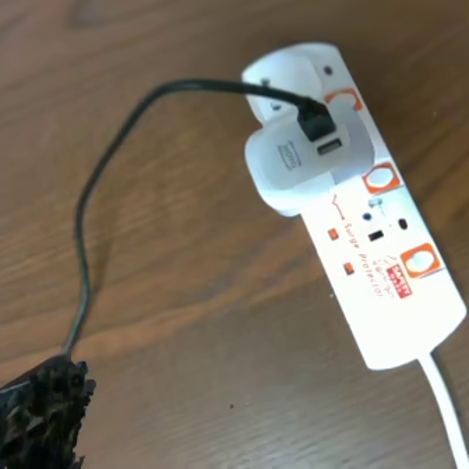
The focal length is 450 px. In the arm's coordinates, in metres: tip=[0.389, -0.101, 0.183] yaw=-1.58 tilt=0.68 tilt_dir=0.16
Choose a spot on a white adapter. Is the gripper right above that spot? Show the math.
White adapter: at (345, 191)
Spot straight below the gripper: (333, 344)
Offset right in the picture ~ 0.010 m
Offset up in the picture ~ 0.090 m
Picture right, in the arm's axes = (cos(yaw), sin(yaw)) = (cos(-1.58), sin(-1.58)) = (-0.009, -1.000)
Picture up, in the arm's axes = (-sin(yaw), cos(yaw)) = (1.000, -0.009)
Move = offset right * picture right + offset up * picture up = 0.010 * (-0.009, -1.000) + 0.090 * (1.000, -0.009) = (0.090, -0.011) m
New position = tip + move = (0.389, -0.101) + (0.090, -0.011) = (0.479, -0.112) m
Length of the move = sqrt(0.090**2 + (-0.011)**2) = 0.091 m
Lined up (within 0.02 m)? 0.091 >= 0.02, so no
